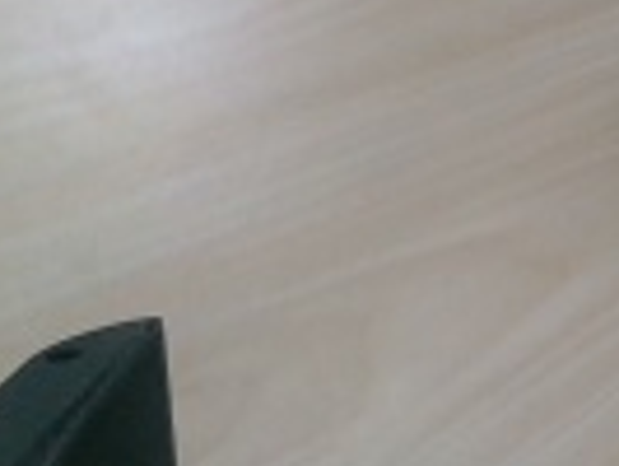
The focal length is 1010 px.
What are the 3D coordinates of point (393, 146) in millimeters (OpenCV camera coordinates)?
(23, -23, 274)

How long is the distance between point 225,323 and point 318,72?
0.092 meters

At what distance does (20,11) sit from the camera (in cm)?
30.6

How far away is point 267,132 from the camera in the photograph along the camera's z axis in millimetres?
276

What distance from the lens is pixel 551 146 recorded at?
0.906ft

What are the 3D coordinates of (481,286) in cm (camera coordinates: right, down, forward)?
(4.2, 1.3, 24.2)

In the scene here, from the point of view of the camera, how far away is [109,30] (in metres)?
0.303

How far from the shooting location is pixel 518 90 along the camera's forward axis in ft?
0.958

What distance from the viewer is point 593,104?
0.949ft

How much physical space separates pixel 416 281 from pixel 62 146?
3.84 inches

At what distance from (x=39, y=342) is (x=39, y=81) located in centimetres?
8.7

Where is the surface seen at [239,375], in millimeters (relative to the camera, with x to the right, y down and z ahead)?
(-14, 31, 223)

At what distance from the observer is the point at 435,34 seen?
1.012 ft

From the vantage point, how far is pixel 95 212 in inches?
10.03

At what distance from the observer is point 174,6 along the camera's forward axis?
1.020 feet
